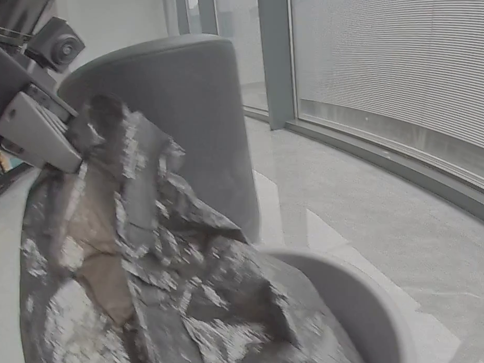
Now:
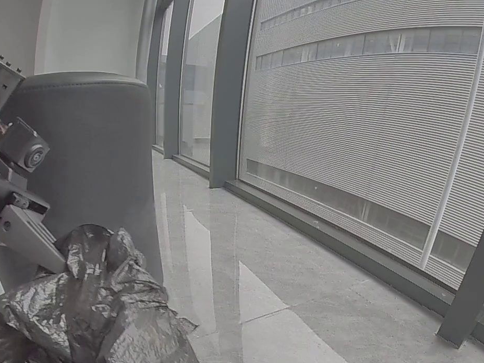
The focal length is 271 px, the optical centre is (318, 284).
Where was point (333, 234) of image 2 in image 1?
[401, 163]
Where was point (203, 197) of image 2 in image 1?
[264, 141]
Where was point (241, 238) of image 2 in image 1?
[315, 173]
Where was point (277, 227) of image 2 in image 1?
[347, 161]
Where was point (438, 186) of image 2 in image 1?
out of view
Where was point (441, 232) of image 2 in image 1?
out of view
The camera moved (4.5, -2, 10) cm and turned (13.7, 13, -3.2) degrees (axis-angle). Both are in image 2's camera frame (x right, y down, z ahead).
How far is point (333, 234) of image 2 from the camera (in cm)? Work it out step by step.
Same point in image 1: (401, 163)
Lens distortion: too large to triangulate
Depth by eye ≈ 89.3 cm
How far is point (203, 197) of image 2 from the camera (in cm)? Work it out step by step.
Same point in image 1: (264, 141)
Lens distortion: too large to triangulate
Depth by eye ≈ 123.6 cm
